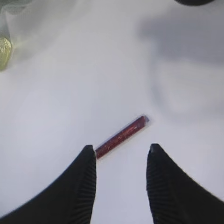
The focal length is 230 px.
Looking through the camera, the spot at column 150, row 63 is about 0.298 metres away.
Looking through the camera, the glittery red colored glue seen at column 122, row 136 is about 0.309 metres away.
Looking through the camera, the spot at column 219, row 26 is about 0.264 metres away.
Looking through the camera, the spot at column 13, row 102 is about 0.394 metres away.
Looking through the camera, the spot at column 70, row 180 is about 0.085 metres away.
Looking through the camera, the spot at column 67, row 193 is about 0.077 metres away.
